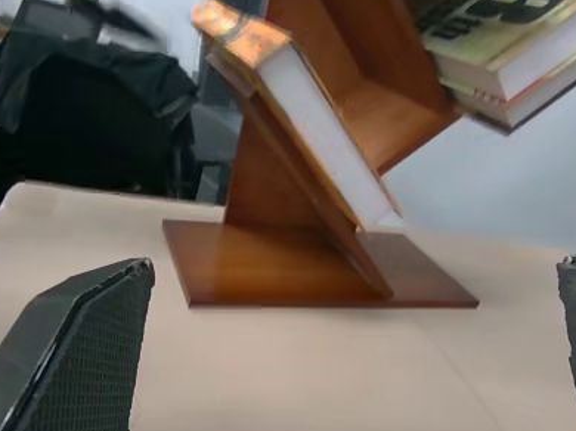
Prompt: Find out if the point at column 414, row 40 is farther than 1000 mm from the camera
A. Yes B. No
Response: B. No

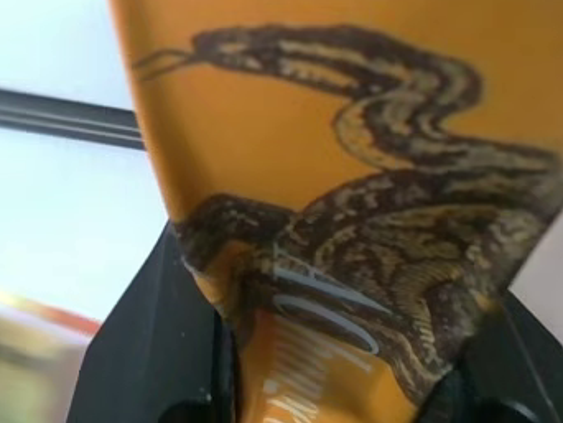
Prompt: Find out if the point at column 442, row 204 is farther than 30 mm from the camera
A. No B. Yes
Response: B. Yes

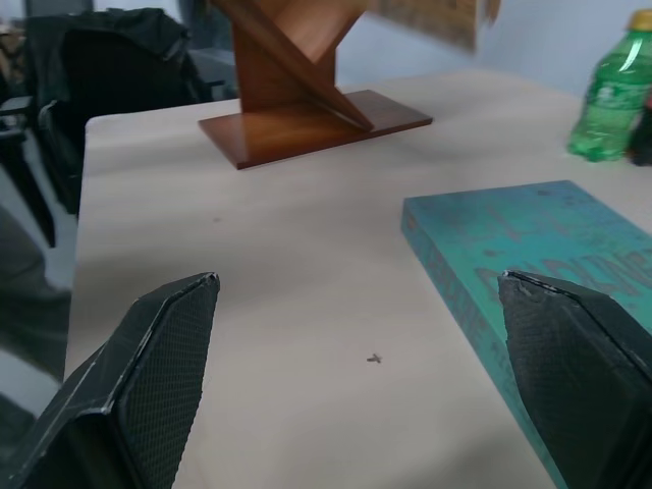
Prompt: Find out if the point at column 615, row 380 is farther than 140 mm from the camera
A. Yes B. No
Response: B. No

